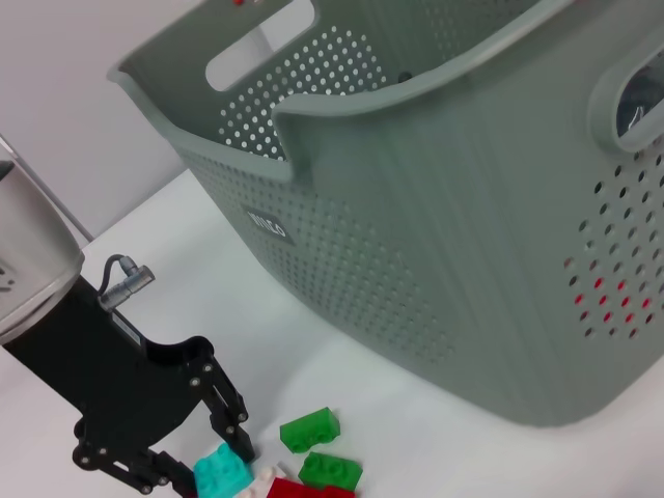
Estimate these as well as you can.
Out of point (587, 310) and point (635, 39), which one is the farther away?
point (587, 310)

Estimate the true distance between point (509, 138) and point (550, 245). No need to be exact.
51 mm

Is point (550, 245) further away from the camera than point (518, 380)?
nope

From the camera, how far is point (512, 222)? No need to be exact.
217 mm

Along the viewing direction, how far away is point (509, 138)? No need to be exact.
199 mm

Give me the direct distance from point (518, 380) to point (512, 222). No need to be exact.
88 mm

